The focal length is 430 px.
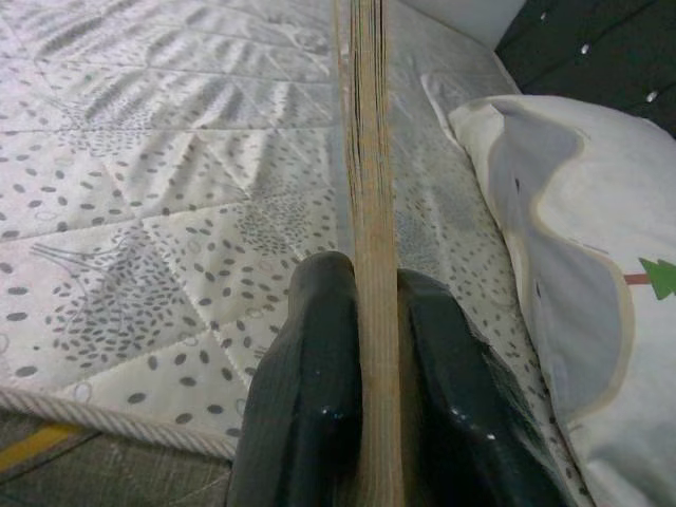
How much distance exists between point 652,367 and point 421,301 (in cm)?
31.5

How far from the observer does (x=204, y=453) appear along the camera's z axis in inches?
8.68

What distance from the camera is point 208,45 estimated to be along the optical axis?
522 mm

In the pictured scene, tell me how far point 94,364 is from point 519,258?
0.39m

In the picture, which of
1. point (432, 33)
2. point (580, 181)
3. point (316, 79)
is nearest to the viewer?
point (580, 181)

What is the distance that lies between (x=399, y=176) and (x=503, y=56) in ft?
2.99

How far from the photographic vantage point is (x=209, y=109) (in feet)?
1.41

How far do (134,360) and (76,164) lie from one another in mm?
161

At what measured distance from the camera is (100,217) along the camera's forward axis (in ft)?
0.94

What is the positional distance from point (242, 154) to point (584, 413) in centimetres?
35.3

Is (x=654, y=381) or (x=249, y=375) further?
(x=654, y=381)

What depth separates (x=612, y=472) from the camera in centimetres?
29.9

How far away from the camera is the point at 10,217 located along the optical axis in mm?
257

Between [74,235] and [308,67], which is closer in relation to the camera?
[74,235]

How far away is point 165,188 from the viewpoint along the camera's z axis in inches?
12.90

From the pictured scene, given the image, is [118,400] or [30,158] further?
[30,158]

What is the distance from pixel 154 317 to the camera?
25.4 cm

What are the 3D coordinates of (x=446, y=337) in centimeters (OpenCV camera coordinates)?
(1.5, 1.3, 6.4)

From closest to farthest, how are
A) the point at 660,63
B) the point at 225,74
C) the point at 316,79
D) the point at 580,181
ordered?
the point at 580,181 → the point at 225,74 → the point at 316,79 → the point at 660,63

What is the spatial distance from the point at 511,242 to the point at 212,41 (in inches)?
17.08

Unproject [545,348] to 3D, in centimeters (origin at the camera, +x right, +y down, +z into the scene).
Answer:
(17.2, 8.1, 36.6)

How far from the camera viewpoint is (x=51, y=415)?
0.20m

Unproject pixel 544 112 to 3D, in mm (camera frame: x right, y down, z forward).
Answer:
(253, -177, 540)
